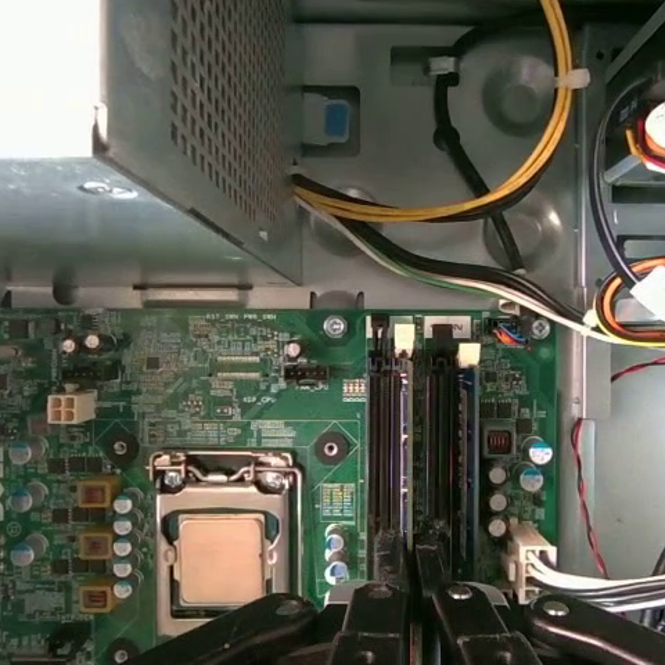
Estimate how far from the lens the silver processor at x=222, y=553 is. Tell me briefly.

Approximately 7 inches.

